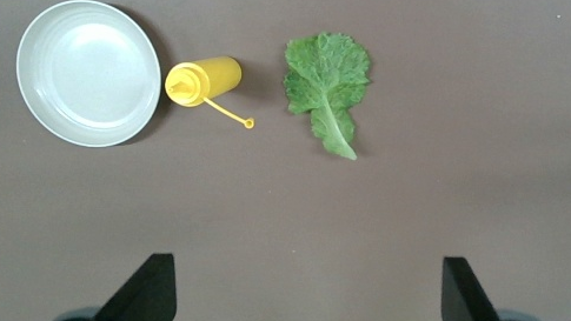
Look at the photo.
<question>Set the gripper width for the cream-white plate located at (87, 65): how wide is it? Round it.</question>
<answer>~20 centimetres</answer>
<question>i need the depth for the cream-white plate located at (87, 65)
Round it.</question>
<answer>~63 centimetres</answer>
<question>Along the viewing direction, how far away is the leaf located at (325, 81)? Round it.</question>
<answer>~60 centimetres</answer>
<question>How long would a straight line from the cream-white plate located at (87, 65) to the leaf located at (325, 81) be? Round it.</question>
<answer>~33 centimetres</answer>
